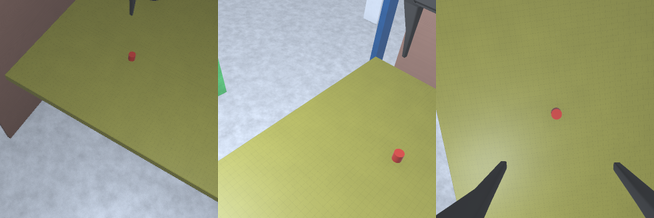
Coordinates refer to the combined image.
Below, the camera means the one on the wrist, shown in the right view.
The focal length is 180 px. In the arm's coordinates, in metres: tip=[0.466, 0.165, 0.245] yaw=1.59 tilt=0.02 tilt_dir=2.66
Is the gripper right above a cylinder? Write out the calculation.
Cylinder: pixel (556, 113)
Where the gripper would land: (552, 116)
Offset right in the image: about 0.007 m
Offset up in the image: about 0.011 m
Image right, in the arm's axes = (cos(yaw), sin(yaw)) = (cos(1.59), sin(1.59)) = (-0.019, 1.000)
Image up, in the arm's axes = (-sin(yaw), cos(yaw)) = (-1.000, -0.019)
Move = offset right * image right + offset up * image up = 0.007 * (-0.019, 1.000) + 0.011 * (-1.000, -0.019) = (-0.011, 0.007) m
Goal = tip + move = (0.466, 0.165) + (-0.011, 0.007) = (0.455, 0.172) m
Length of the move = sqrt((-0.011)^2 + 0.007^2) = 0.013 m
Lined up (within 0.02 m)? 0.013 < 0.02, so yes
